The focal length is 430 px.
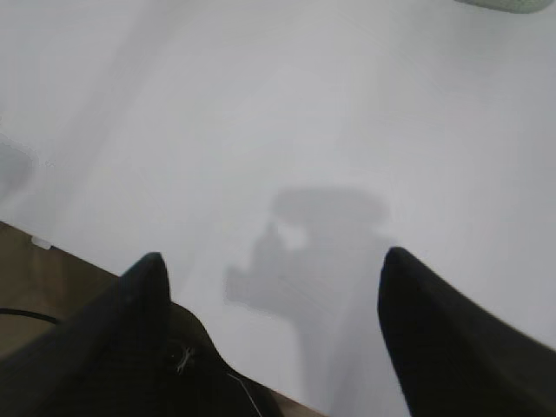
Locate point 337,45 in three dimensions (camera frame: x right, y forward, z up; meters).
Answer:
(0.054, 0.400, 0.137)

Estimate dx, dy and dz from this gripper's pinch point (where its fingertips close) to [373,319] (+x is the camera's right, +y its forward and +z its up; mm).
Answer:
(68, 184, -65)

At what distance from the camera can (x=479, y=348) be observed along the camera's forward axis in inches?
2.87

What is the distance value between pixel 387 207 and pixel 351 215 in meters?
0.029

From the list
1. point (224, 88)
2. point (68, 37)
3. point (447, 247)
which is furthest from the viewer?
point (68, 37)

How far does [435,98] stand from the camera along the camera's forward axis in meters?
0.369

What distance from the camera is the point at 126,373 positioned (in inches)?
3.58

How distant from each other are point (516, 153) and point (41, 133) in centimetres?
40.8

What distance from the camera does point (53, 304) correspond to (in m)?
1.055

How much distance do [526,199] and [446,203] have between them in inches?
2.36

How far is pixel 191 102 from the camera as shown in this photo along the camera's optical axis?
1.275 ft

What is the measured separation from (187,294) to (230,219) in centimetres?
6.6

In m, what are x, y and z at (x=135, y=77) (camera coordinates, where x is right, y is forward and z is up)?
(-0.137, 0.404, 0.108)

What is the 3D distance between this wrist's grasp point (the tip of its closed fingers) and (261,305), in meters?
0.204

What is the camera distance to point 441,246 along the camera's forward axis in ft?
1.050

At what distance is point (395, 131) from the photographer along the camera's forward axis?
360 mm

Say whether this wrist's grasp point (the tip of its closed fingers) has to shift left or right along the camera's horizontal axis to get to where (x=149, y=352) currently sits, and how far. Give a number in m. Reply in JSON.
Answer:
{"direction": "left", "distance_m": 0.031}

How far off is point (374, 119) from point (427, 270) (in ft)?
0.911

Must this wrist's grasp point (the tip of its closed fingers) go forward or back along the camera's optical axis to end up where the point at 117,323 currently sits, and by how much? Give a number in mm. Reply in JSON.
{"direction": "back", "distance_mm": 35}

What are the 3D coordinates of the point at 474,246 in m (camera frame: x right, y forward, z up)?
(0.144, 0.318, -0.040)

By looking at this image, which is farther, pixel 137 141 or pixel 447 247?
pixel 137 141

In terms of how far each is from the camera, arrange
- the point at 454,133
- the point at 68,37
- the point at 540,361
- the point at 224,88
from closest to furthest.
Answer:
the point at 540,361
the point at 454,133
the point at 224,88
the point at 68,37

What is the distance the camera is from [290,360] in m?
0.300

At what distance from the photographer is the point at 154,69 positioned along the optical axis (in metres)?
0.406

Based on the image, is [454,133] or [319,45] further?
[319,45]

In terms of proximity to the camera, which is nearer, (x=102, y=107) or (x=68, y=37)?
(x=102, y=107)

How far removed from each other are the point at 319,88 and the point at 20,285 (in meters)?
1.031
